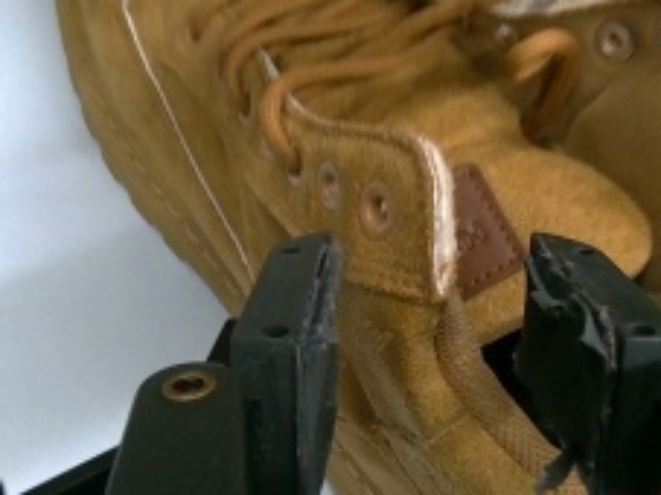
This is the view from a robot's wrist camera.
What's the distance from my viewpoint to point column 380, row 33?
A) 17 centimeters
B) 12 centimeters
A
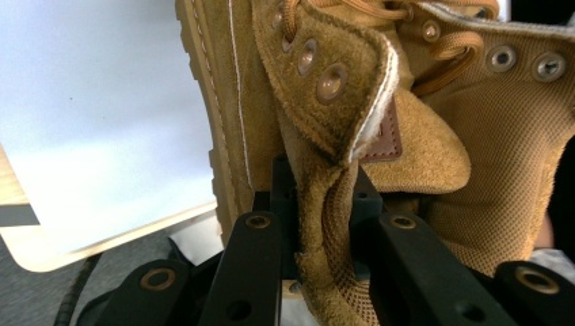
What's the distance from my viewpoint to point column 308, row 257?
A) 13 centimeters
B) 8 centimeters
B
